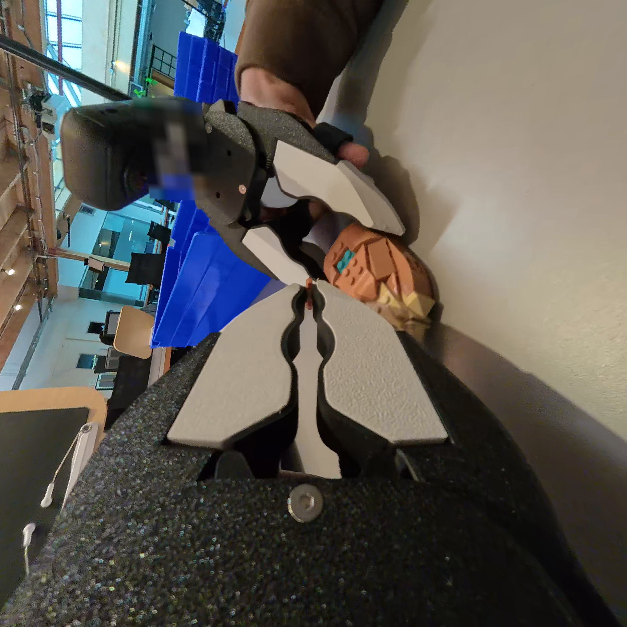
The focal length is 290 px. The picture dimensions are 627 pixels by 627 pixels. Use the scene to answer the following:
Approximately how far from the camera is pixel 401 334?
0.310 feet

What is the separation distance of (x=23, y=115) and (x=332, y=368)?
7.23 m

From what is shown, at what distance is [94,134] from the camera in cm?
11.9

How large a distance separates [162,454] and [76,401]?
0.53 m

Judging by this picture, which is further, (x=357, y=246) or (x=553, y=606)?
(x=357, y=246)

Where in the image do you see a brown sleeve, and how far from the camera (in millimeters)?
[299,19], 206 millimeters

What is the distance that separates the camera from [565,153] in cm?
11.8

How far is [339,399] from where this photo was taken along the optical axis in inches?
2.89

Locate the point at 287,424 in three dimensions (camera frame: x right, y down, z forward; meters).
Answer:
(-0.007, 0.028, 0.072)

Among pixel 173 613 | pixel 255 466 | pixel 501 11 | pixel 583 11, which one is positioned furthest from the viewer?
pixel 501 11

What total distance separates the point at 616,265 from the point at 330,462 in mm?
186

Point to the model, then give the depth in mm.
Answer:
(370,264), 163 mm

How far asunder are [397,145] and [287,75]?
105 millimetres

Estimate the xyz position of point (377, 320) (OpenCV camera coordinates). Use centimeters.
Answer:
(2.2, 0.3, 10.1)

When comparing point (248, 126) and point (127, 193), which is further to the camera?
point (248, 126)

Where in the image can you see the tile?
(309, 292)

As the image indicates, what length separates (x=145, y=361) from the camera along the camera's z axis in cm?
236.5

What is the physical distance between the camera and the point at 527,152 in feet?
0.43

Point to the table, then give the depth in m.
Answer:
(522, 149), 0.132 m

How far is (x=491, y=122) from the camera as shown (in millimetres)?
147

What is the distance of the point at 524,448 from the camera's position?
114mm
